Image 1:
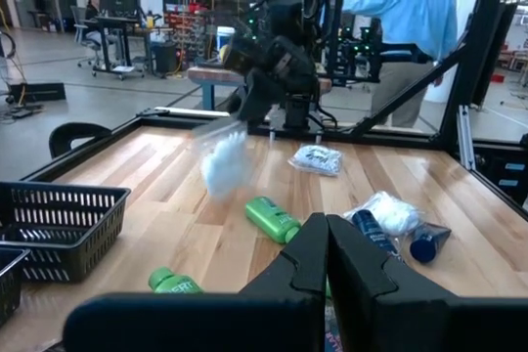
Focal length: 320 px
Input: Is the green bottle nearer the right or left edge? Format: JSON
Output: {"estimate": "left"}
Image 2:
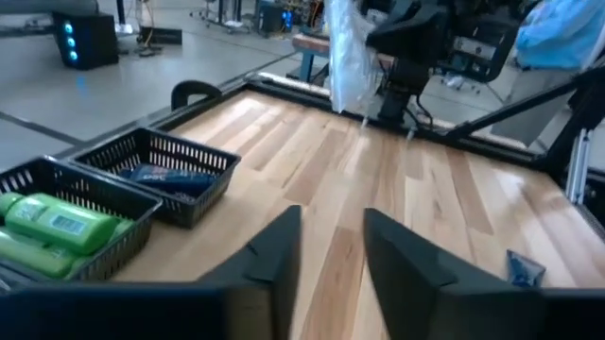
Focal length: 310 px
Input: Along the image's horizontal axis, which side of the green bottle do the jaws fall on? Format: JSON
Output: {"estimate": "right"}
